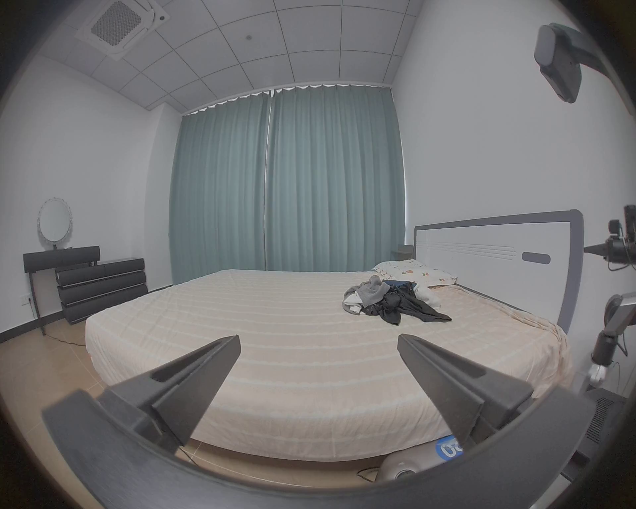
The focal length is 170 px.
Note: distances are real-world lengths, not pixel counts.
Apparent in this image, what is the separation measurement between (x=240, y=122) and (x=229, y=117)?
0.895ft

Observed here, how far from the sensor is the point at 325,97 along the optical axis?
1.818 meters

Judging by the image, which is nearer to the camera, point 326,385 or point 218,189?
point 326,385

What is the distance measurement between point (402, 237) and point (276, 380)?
2.046 meters

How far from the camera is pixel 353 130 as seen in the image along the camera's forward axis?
1.852 meters

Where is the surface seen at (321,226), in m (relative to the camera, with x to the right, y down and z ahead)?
(0.044, -0.330, 2.004)

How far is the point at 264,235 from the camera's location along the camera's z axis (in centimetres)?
205.4

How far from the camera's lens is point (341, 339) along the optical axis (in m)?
0.533

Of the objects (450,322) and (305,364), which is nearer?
(305,364)

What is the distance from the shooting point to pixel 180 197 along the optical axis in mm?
2087

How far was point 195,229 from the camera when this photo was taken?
212.5 cm

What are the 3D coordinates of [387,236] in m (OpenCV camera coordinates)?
(0.842, -0.219, 1.979)

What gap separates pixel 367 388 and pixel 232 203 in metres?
2.326

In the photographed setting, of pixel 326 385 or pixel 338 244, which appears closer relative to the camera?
pixel 326 385

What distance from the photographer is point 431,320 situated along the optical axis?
59.6 centimetres

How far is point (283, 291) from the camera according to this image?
1056mm

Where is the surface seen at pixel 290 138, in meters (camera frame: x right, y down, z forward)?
(-0.346, -1.477, 1.913)

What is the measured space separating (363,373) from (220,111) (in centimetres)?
333.2

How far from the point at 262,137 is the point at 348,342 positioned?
2.452 metres

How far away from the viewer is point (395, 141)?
5.982ft

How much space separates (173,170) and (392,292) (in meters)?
3.283

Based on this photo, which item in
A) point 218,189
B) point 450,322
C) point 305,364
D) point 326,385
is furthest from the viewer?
point 218,189

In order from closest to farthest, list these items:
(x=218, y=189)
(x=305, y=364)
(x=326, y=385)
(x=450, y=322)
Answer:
(x=326, y=385), (x=305, y=364), (x=450, y=322), (x=218, y=189)
